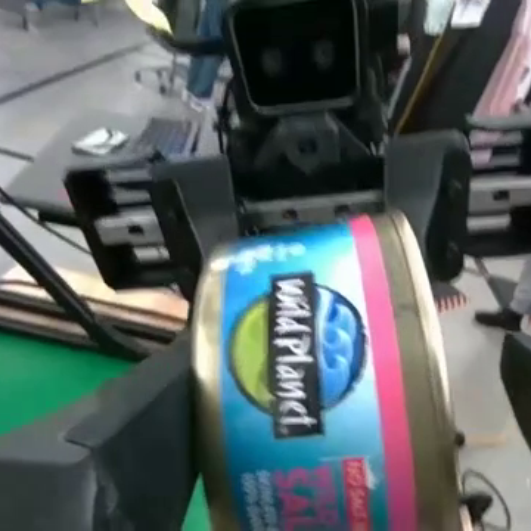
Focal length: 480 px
The range from the camera to the can at (304,368) is 0.086 m.
Centering the tool tip on the can at (304,368) calls for a sideways translation of 0.014 m to the left.
